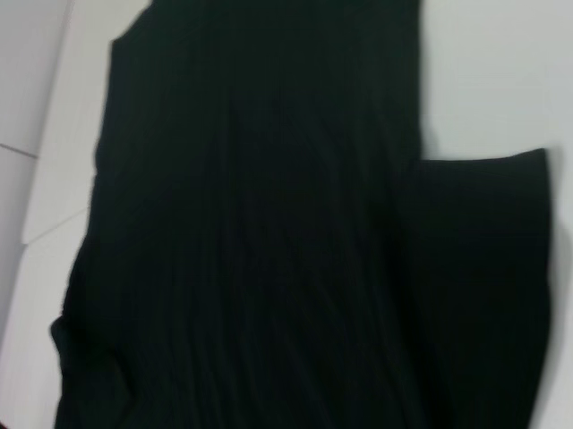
The spot at pixel x=0, y=74: how much farther than the spot at pixel x=185, y=124 (m)? Just the number. 0.386
How far into the scene is the spot at pixel x=402, y=37, counting from the camera (m)? Just the number. 0.399
Which has the lower depth value, the spot at pixel x=537, y=243 or the spot at pixel x=312, y=206? spot at pixel x=537, y=243
